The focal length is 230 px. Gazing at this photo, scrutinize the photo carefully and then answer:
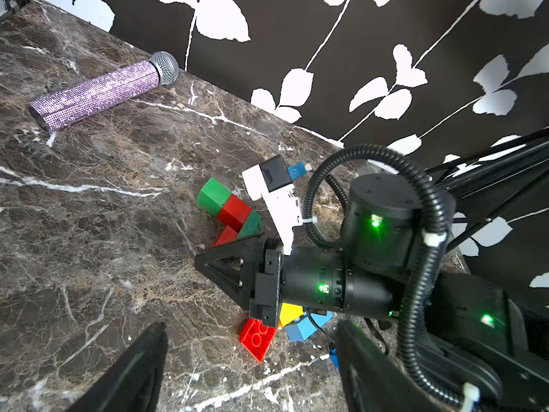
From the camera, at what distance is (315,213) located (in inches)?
18.66

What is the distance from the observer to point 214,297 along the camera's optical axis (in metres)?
0.294

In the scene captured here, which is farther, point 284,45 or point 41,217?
point 284,45

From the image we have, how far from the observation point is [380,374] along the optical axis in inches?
2.79

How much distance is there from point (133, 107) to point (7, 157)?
174 millimetres

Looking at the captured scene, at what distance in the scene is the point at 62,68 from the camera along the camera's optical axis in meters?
0.313

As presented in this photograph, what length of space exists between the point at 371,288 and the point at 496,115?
2.189ft

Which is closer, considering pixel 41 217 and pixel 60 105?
pixel 41 217

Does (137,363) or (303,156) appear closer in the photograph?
(137,363)

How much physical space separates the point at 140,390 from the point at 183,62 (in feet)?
1.822

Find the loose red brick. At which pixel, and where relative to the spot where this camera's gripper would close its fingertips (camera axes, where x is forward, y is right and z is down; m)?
[257, 339], offset (0.187, -0.010, 0.103)

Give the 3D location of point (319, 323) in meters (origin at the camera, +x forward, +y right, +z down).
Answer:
(0.331, 0.059, 0.151)

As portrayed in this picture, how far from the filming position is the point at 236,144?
444 millimetres

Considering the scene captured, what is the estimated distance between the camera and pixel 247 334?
0.279 meters

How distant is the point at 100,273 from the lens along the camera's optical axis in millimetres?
236

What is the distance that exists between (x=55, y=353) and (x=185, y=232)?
0.167 m

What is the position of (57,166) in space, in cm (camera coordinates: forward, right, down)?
(25.5, -26.9, -4.6)

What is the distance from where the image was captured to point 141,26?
1.366 ft
